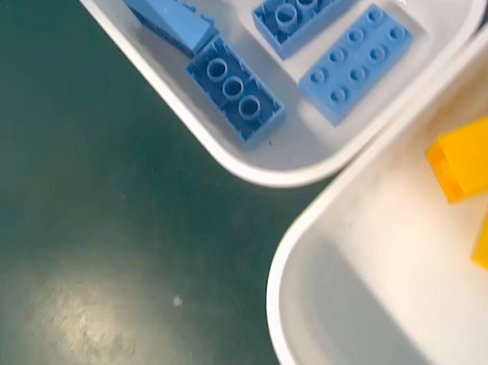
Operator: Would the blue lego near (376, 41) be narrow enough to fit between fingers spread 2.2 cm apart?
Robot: no
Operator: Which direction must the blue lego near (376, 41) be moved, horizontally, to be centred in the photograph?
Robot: left
